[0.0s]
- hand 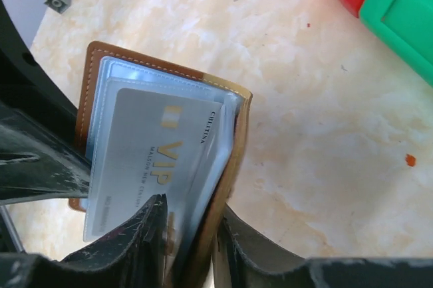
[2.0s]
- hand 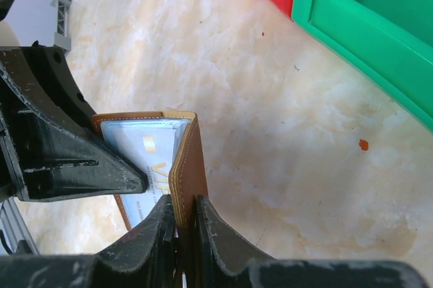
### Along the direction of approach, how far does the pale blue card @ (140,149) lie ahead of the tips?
0.043 meters

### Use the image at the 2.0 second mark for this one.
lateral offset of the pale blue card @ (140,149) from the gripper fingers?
left 0.029 meters

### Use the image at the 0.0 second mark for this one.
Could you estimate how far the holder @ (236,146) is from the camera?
0.115 meters

